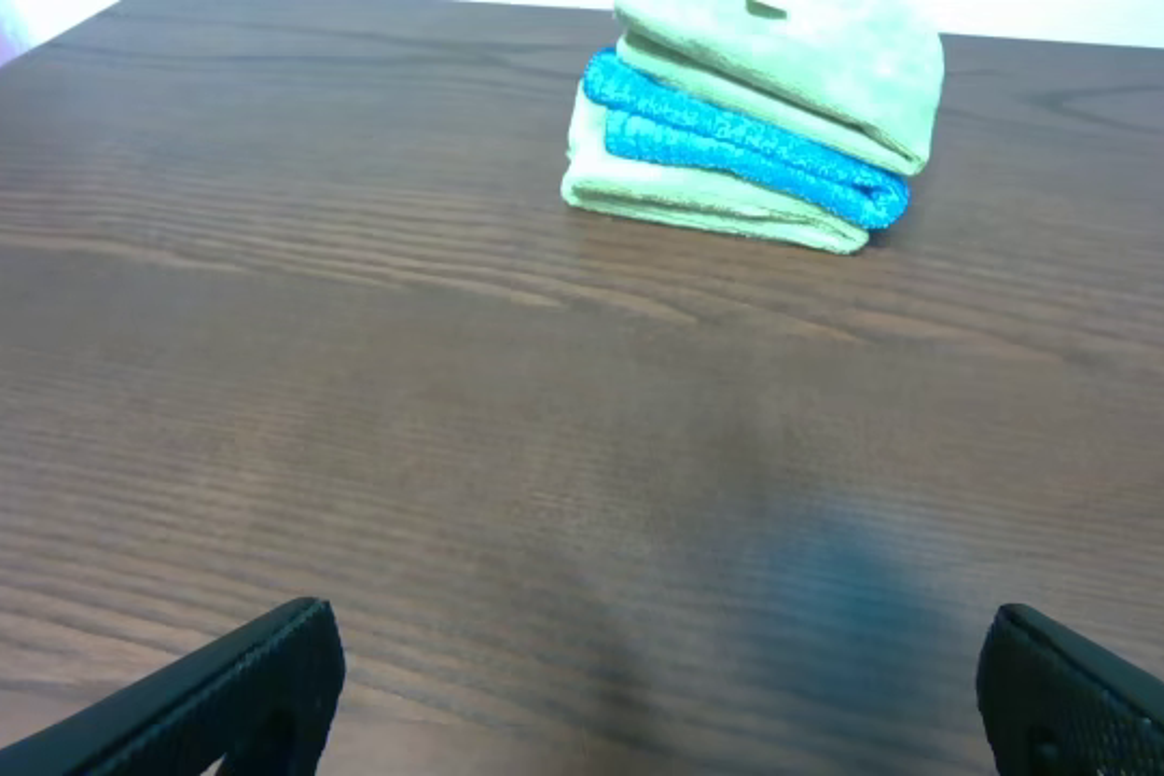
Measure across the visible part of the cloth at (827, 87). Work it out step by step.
True span ≈ 12.3 cm
Edges: (673, 87), (940, 87)
Apparent span = 940 - 673 = 267 px
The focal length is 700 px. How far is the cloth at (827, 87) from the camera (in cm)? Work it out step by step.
Distance = focal length × true span / apparent span = 700 × 12.3 / 267 = 32.2 cm
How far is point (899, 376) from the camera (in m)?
0.29
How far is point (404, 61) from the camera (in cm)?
49.7
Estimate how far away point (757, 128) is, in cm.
31.4
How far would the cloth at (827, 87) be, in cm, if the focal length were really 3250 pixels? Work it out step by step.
Distance = focal length × true span / apparent span = 3250 × 12.3 / 267 = 149.7 cm
